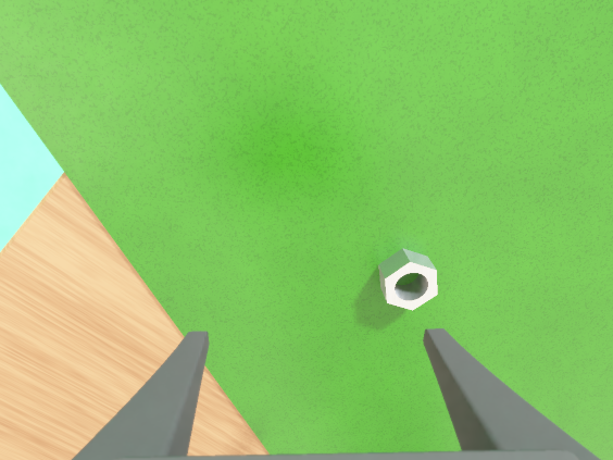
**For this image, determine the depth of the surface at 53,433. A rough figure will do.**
About 10 inches

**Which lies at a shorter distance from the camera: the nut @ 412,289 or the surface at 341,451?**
The nut @ 412,289

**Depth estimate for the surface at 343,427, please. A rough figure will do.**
About 11 inches

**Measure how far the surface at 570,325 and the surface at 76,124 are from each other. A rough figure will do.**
About 11 inches

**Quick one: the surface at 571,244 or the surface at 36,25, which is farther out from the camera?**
The surface at 571,244

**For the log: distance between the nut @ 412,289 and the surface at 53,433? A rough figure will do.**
About 9 inches

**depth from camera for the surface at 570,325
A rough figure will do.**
About 10 inches

